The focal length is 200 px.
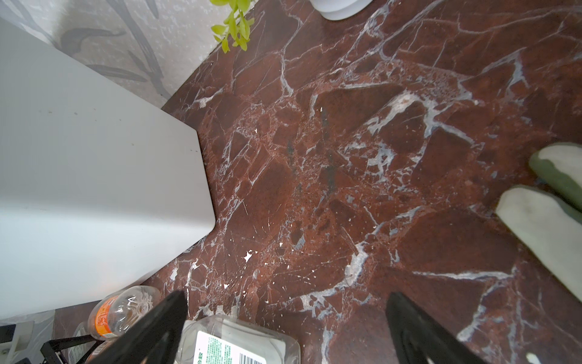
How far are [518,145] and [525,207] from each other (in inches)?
2.09

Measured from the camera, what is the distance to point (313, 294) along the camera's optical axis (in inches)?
8.17

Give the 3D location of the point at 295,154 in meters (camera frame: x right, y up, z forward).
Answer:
(0.015, 0.034, 0.257)

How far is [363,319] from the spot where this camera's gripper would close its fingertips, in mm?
127

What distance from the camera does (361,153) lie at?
21.4cm

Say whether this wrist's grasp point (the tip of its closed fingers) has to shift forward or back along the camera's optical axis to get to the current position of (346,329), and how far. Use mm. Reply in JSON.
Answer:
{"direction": "forward", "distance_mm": 91}

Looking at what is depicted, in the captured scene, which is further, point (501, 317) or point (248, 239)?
point (248, 239)

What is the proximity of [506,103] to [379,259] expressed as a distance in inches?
6.07

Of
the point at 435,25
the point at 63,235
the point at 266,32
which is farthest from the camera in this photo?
the point at 266,32

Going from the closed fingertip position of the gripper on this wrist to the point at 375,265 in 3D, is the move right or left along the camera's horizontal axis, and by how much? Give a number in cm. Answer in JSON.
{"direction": "right", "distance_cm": 8.4}

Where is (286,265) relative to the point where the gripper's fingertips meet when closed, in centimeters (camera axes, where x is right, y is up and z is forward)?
(0.5, -3.5, 13.6)

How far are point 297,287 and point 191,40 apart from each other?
49.5 cm

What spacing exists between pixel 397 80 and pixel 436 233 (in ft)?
0.47

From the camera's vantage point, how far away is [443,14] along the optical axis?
0.20 m

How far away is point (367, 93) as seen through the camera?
0.23 m

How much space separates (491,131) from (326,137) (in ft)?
0.46

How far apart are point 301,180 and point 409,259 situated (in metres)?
0.13

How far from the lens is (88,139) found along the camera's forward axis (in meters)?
0.21

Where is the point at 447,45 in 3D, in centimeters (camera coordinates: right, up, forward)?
(15.5, 12.2, 19.3)

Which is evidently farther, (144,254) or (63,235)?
(144,254)

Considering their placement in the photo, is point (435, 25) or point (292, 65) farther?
point (292, 65)

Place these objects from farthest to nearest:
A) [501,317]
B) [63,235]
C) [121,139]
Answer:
1. [121,139]
2. [63,235]
3. [501,317]

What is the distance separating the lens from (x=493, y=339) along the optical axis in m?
0.14

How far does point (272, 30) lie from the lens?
0.34m

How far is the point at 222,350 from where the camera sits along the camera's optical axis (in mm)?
203

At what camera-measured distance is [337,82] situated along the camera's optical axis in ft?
0.82

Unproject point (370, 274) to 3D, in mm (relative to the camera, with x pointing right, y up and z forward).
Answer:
(79, -76, 185)
